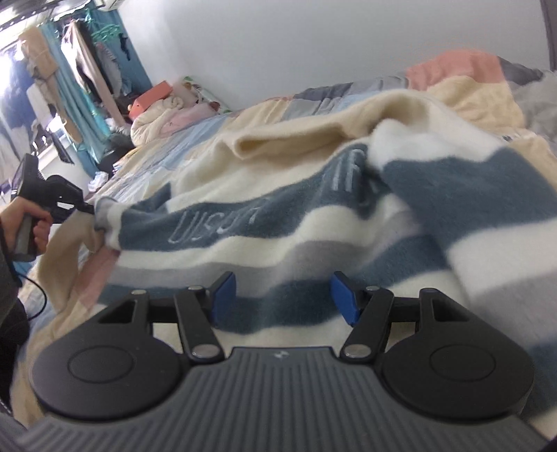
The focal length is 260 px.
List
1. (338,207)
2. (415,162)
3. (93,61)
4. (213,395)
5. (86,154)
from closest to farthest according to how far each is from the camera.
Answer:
(213,395) < (415,162) < (338,207) < (93,61) < (86,154)

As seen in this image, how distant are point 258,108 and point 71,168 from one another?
220.7 centimetres

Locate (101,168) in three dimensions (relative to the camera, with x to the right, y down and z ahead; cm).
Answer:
(-151.1, -38.0, 176.2)

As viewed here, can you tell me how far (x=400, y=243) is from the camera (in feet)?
0.464

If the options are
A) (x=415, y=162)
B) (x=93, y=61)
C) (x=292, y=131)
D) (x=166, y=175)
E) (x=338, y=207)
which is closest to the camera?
(x=415, y=162)

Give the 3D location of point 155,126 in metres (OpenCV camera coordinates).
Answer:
(-0.921, -0.639, 1.649)

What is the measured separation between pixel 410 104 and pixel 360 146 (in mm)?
93

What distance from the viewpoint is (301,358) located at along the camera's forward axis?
0.179 feet

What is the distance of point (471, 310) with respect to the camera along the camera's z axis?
0.086 m

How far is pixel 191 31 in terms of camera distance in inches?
60.26

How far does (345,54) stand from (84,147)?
1.829m

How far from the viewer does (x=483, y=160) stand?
5.96 inches

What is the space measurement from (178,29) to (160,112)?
28.22 inches

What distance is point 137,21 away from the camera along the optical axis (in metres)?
1.544

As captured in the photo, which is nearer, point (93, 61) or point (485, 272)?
point (485, 272)

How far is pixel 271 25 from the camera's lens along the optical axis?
134.8 cm

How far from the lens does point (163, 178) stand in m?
0.621

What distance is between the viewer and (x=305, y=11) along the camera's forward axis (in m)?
1.211

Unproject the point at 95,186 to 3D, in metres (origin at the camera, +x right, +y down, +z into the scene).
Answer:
(-1.546, -0.232, 1.730)

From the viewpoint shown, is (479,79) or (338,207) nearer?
(338,207)

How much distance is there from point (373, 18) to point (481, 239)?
1571 millimetres

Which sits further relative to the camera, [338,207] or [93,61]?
[93,61]

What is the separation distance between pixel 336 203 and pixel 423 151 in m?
0.081
